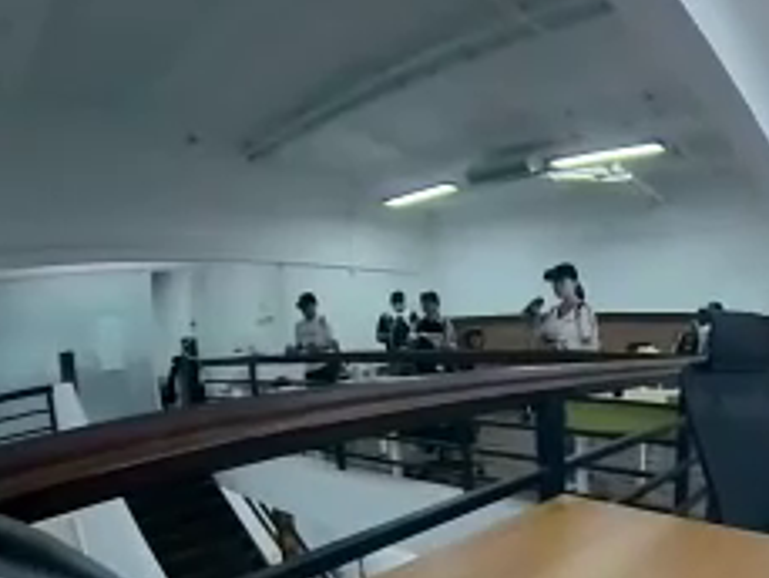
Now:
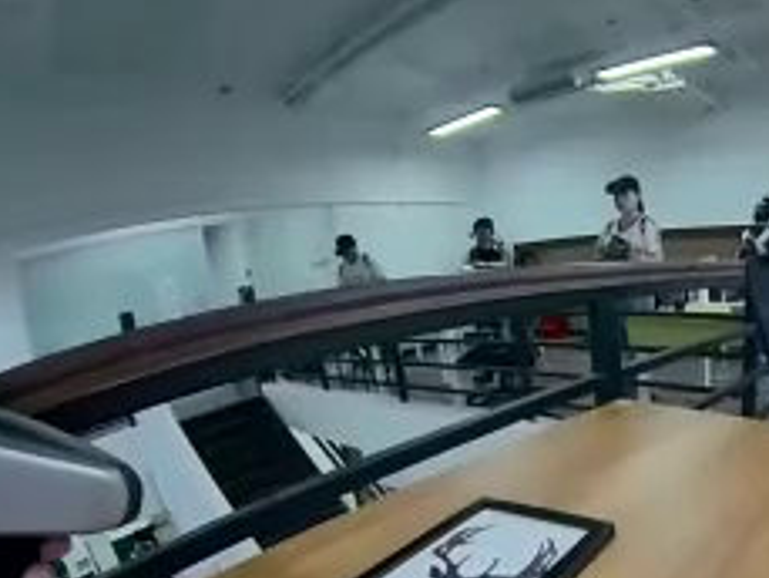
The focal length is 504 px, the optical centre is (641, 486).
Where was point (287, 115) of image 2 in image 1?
[247, 171]
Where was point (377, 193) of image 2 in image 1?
[329, 256]
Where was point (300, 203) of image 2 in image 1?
[252, 259]
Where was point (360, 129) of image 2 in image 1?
[318, 192]
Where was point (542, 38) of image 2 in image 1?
[501, 123]
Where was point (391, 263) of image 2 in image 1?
[341, 327]
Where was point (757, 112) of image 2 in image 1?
[698, 207]
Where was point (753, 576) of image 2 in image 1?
out of view
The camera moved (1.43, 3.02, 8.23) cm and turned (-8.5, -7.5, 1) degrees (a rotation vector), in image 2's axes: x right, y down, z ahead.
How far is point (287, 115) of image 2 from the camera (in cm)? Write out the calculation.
Same point in image 1: (247, 171)
Lens distortion: too large to triangulate
Depth by eye ≈ 429.8 cm
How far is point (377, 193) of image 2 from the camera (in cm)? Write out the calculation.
Same point in image 1: (329, 256)
Lens distortion: too large to triangulate
Depth by eye ≈ 536.4 cm
